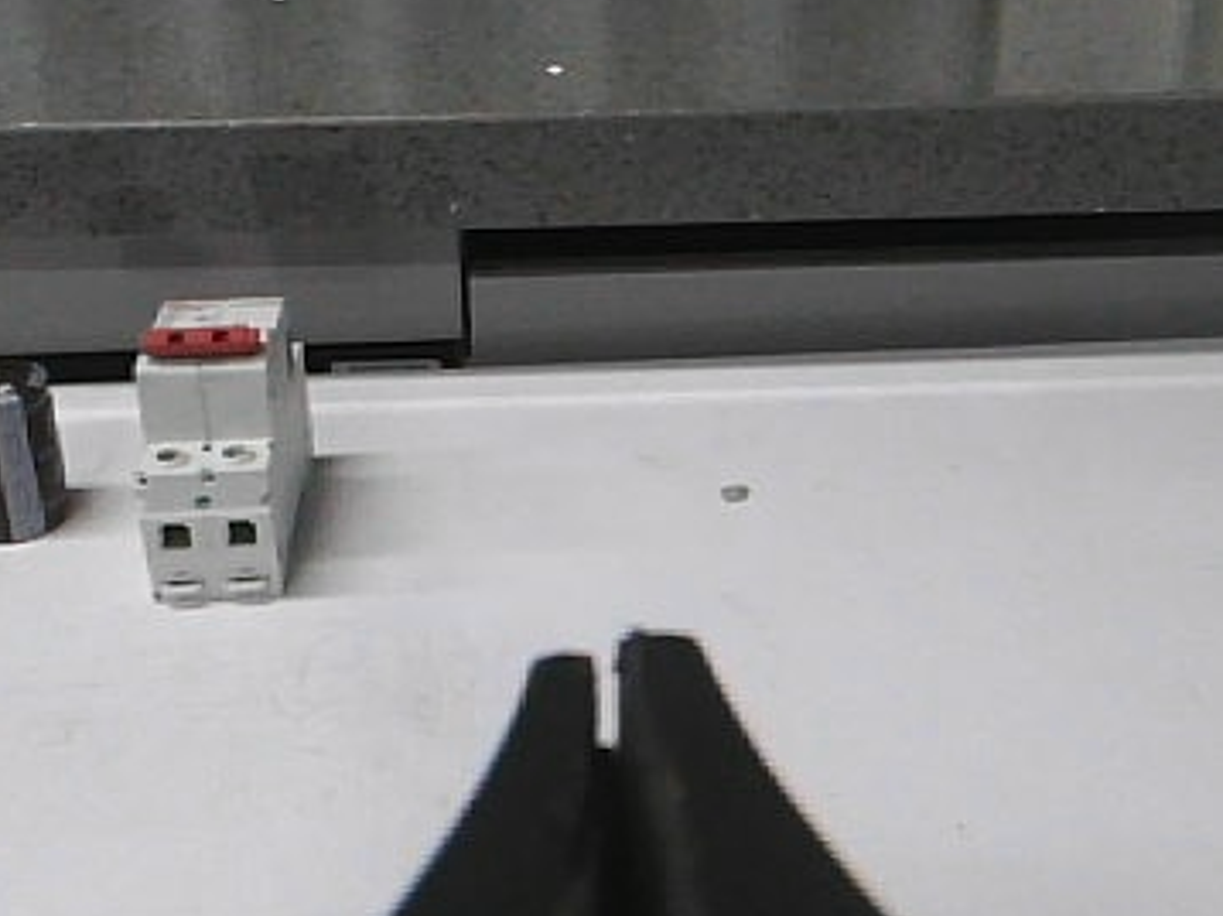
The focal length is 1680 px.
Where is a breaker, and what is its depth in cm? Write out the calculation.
Position in the image: (227, 442)
Edge pixels: (225, 302), (225, 599)
Span in pixels = 599 - 302 = 297 px
Real span: about 8.1 cm
Distance = focal length * real span / span in pixels = 1680 * 8.1 / 297 = 45.8 cm
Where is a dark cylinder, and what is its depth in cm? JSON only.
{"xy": [1, 415], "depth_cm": 46.7}
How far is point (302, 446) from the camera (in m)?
0.50
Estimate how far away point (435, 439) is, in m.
0.54
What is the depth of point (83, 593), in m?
0.46
